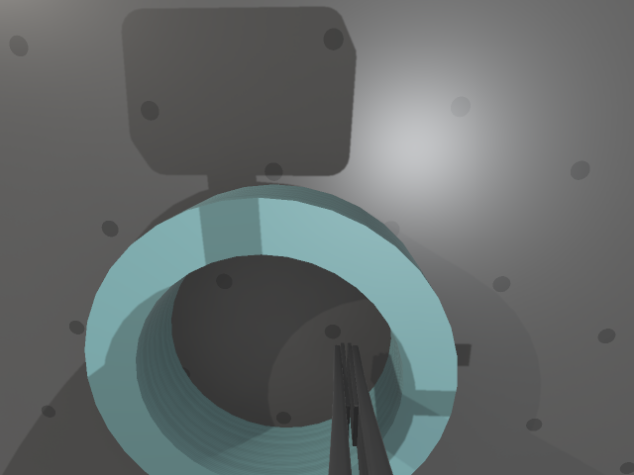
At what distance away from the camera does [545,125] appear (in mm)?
106

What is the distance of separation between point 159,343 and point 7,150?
0.250 ft

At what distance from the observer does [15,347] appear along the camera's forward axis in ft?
0.443

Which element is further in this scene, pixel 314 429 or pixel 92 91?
pixel 314 429

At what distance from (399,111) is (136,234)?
0.091m

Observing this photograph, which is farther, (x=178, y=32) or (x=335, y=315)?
(x=335, y=315)

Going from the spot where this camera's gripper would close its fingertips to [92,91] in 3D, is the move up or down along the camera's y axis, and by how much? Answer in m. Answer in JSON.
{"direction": "up", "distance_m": 0.082}

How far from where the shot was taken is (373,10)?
0.100 meters

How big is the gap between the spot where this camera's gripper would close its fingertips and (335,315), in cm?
1.5

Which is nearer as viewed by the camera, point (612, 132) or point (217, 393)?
point (612, 132)

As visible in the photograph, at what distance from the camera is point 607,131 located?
4.16 inches

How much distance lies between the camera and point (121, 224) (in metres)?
0.120

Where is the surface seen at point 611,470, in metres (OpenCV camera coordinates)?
(0.108, 0.086, 0.137)

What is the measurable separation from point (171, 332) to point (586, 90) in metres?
0.148

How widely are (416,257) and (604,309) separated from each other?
0.063 meters

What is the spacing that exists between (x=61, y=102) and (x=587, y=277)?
0.557 ft

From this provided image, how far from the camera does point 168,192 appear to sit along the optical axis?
0.383ft

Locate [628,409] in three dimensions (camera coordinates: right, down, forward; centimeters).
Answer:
(10.9, 6.0, 13.0)

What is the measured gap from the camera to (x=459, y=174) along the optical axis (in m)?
0.111

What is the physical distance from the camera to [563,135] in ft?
0.350

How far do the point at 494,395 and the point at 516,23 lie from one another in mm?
117

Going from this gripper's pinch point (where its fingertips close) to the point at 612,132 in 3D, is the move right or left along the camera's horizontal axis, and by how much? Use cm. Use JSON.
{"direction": "right", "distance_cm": 7.5}

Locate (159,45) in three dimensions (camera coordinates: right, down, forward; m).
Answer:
(-0.044, -0.054, 0.105)

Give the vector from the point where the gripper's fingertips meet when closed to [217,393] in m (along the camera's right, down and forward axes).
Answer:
(-0.045, 0.018, 0.016)

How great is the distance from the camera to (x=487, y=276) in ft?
0.391
